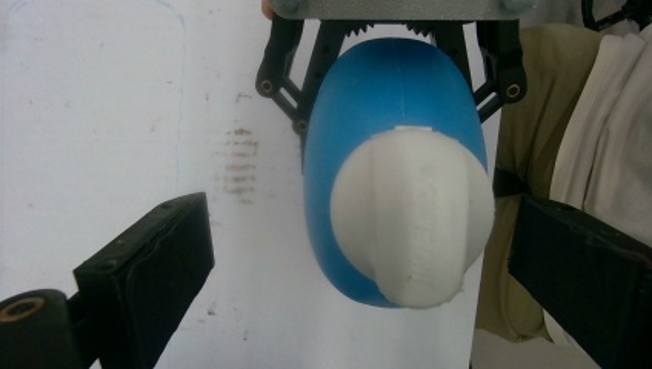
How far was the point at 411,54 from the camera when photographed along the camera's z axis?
76 millimetres

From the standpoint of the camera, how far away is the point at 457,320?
0.319 m

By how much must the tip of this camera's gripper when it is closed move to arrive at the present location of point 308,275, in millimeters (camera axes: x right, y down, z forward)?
(-27, 80, 208)

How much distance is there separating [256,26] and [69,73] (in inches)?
7.37

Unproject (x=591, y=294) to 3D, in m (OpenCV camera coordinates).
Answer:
(0.063, 0.026, 0.078)

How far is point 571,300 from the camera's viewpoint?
0.277 ft

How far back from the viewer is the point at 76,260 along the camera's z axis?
333mm

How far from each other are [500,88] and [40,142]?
0.402 m

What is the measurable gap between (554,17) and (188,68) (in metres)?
1.010

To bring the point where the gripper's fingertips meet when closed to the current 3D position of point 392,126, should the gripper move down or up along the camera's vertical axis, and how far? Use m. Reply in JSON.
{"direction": "up", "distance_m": 0.019}

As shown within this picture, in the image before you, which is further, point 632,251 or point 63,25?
point 63,25

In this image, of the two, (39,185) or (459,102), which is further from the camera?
(39,185)

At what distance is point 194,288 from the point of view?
0.326 ft

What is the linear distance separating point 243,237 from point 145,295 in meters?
0.252

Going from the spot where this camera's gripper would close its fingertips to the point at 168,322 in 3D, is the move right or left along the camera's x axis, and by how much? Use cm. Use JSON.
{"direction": "left", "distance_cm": 5.0}

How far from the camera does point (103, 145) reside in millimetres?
324

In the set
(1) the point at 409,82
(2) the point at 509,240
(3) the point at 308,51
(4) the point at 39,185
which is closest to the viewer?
(1) the point at 409,82

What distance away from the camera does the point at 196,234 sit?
10.1 cm

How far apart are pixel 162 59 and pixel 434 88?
0.319 m

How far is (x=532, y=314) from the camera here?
39.6 centimetres

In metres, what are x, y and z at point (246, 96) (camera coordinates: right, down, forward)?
(-0.075, -0.084, 0.314)

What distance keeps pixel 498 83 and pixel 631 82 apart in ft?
1.152

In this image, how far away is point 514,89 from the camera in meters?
0.113

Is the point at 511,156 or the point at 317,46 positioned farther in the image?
the point at 511,156

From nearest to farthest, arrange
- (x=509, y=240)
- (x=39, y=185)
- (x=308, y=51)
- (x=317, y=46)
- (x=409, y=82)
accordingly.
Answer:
(x=409, y=82), (x=317, y=46), (x=308, y=51), (x=39, y=185), (x=509, y=240)

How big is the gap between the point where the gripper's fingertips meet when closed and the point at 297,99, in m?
0.052

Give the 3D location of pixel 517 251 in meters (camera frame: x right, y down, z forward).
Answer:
(0.060, 0.021, 0.105)
